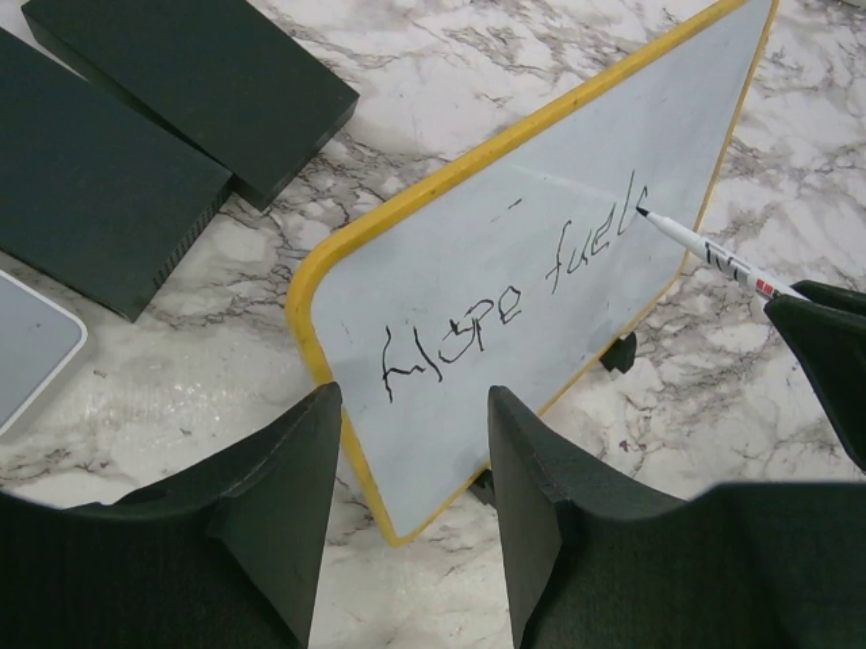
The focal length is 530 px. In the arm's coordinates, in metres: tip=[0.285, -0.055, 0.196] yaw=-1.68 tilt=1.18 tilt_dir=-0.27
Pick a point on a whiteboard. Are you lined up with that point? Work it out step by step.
Whiteboard: at (504, 271)
Going straight down, the gripper lands at: (369, 418)
Gap right in the picture ≈ 0.048 m
Gap up in the picture ≈ 0.058 m
Picture right, in the arm's axes = (cos(yaw), sin(yaw)) = (cos(-1.68), sin(-1.68)) = (-0.109, -0.994)
Picture up, in the arm's axes = (-sin(yaw), cos(yaw)) = (0.994, -0.109)
Move = gap right * picture right + gap up * picture up = 0.048 * (-0.109, -0.994) + 0.058 * (0.994, -0.109) = (0.052, -0.054) m
Goal = tip + move = (0.285, -0.055) + (0.052, -0.054) = (0.337, -0.109) m
Distance to move = sqrt(0.052^2 + (-0.054)^2) = 0.075 m
Lined up (within 0.02 m)? 0.075 >= 0.02, so no
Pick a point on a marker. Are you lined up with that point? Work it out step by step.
Marker: at (753, 277)
Going straight down, the gripper lands at: (369, 418)
Gap right in the picture ≈ 0.176 m
Gap up in the picture ≈ 0.070 m
Picture right, in the arm's axes = (cos(yaw), sin(yaw)) = (cos(-1.68), sin(-1.68)) = (-0.109, -0.994)
Picture up, in the arm's axes = (-sin(yaw), cos(yaw)) = (0.994, -0.109)
Move = gap right * picture right + gap up * picture up = 0.176 * (-0.109, -0.994) + 0.070 * (0.994, -0.109) = (0.050, -0.183) m
Goal = tip + move = (0.285, -0.055) + (0.050, -0.183) = (0.335, -0.238) m
Distance to move = sqrt(0.050^2 + (-0.183)^2) = 0.190 m
Lined up (within 0.02 m)? 0.190 >= 0.02, so no
